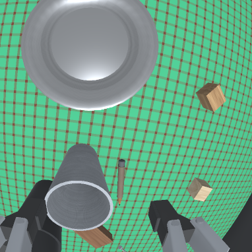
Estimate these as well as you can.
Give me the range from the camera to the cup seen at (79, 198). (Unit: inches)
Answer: Depth: 8.4 in.
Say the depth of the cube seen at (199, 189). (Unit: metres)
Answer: I'd estimate 0.298 m.
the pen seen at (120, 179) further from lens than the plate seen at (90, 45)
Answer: Yes.
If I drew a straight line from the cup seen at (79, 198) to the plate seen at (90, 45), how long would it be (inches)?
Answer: Close to 7.9 in.
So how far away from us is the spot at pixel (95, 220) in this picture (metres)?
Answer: It's 0.178 m away.
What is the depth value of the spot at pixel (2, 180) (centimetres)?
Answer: Looks like 25.1 cm.
